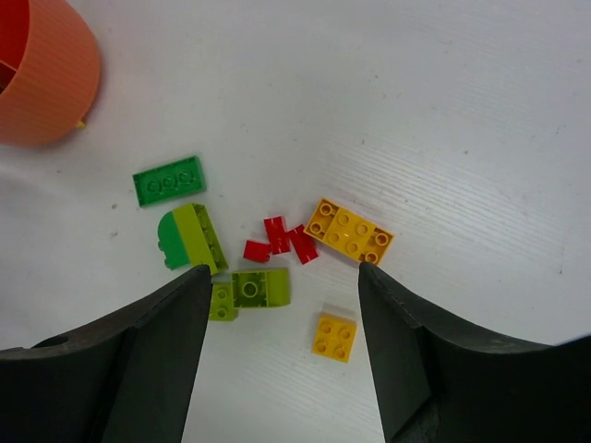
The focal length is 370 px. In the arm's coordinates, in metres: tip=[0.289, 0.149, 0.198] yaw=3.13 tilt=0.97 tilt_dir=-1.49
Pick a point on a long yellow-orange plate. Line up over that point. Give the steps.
Long yellow-orange plate: pixel (349, 231)
Where the gripper would land: (318, 263)
Offset right in the picture ≈ 0.028 m
Offset up in the picture ≈ 0.025 m
Picture right, in the arm's axes = (cos(yaw), sin(yaw)) = (cos(3.13), sin(3.13)) = (-1.000, 0.012)
Picture up, in the arm's axes = (-sin(yaw), cos(yaw)) = (-0.012, -1.000)
Move = offset right · picture right + offset up · picture up = 0.028 · (-1.000, 0.012) + 0.025 · (-0.012, -1.000) = (-0.028, -0.025) m
Goal = tip + move = (0.289, 0.149) + (-0.028, -0.025) = (0.261, 0.124) m
Distance to move = √((-0.028)² + (-0.025)²) = 0.038 m
Lined up before the move (within 0.02 m)? 0.038 ≥ 0.02, so no
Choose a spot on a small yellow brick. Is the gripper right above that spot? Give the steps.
Small yellow brick: pixel (334, 335)
Where the gripper would land: (318, 263)
Offset right in the picture ≈ 0.014 m
Offset up in the picture ≈ -0.059 m
Picture right, in the arm's axes = (cos(yaw), sin(yaw)) = (cos(3.13), sin(3.13)) = (-1.000, 0.012)
Picture up, in the arm's axes = (-sin(yaw), cos(yaw)) = (-0.012, -1.000)
Move = offset right · picture right + offset up · picture up = 0.014 · (-1.000, 0.012) + (-0.059) · (-0.012, -1.000) = (-0.013, 0.059) m
Goal = tip + move = (0.289, 0.149) + (-0.013, 0.059) = (0.276, 0.208) m
Distance to move = √((-0.013)² + 0.059²) = 0.060 m
Lined up (within 0.02 m)? 0.060 ≥ 0.02, so no
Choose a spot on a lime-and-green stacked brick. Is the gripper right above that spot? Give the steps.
Lime-and-green stacked brick: pixel (189, 238)
Where the gripper would land: (318, 263)
Offset right in the picture ≈ -0.104 m
Offset up in the picture ≈ 0.023 m
Picture right, in the arm's axes = (cos(yaw), sin(yaw)) = (cos(3.13), sin(3.13)) = (-1.000, 0.012)
Picture up, in the arm's axes = (-sin(yaw), cos(yaw)) = (-0.012, -1.000)
Move = offset right · picture right + offset up · picture up = -0.104 · (-1.000, 0.012) + 0.023 · (-0.012, -1.000) = (0.104, -0.024) m
Goal = tip + move = (0.289, 0.149) + (0.104, -0.024) = (0.393, 0.125) m
Distance to move = √(0.104² + (-0.024)²) = 0.107 m
Lined up (within 0.02 m)? 0.107 ≥ 0.02, so no
